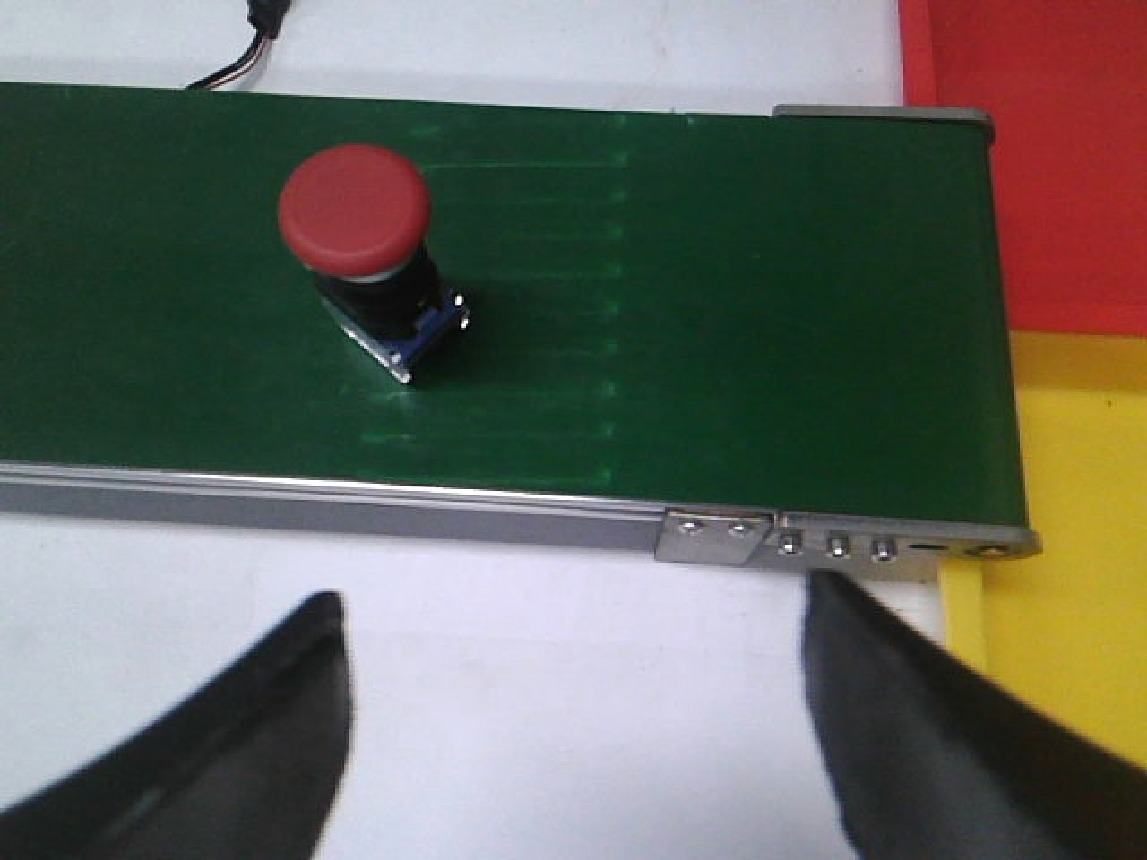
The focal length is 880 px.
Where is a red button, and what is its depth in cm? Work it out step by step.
Position in the image: (355, 201)
Endpoints: (278, 210), (429, 210)
Apparent size = 429 − 278 = 151 px
True size ≈ 3.6 cm
Distance from the camera = focal length × true size / apparent size = 880 × 3.6 / 151 = 21.0 cm
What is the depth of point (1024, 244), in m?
0.376
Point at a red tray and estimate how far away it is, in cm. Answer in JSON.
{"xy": [1058, 67], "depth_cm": 41.2}
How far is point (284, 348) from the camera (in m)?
0.293
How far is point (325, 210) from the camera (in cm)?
21.5
